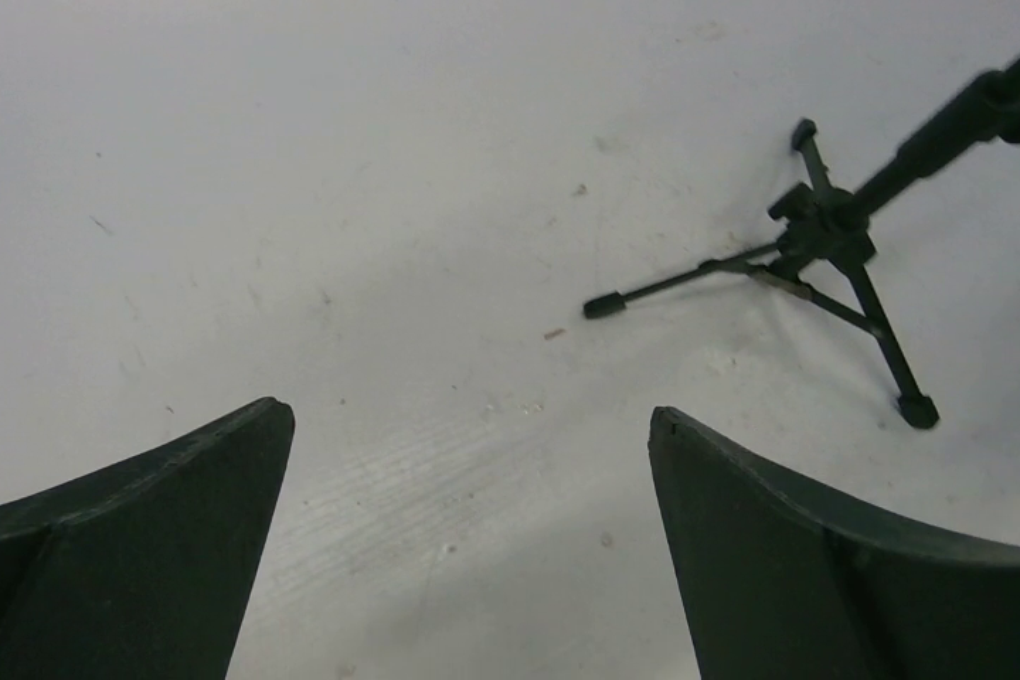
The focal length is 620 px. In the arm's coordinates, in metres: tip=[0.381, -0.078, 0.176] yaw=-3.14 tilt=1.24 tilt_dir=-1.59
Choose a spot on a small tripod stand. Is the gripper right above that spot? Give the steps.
Small tripod stand: pixel (1010, 106)
Where the gripper would land: (455, 496)
Offset right in the image ~ 0.179 m
Offset up in the image ~ 0.113 m
Image right, in the arm's axes = (cos(yaw), sin(yaw)) = (cos(-3.14), sin(-3.14)) = (-1.000, -0.002)
Image up, in the arm's axes = (-sin(yaw), cos(yaw)) = (0.002, -1.000)
Move = offset right * image right + offset up * image up = 0.179 * (-1.000, -0.002) + 0.113 * (0.002, -1.000) = (-0.179, -0.113) m
Target = tip + move = (0.381, -0.078) + (-0.179, -0.113) = (0.202, -0.191) m
Length of the move = sqrt((-0.179)**2 + (-0.113)**2) = 0.212 m
Lined up (within 0.02 m)? 0.212 >= 0.02, so no
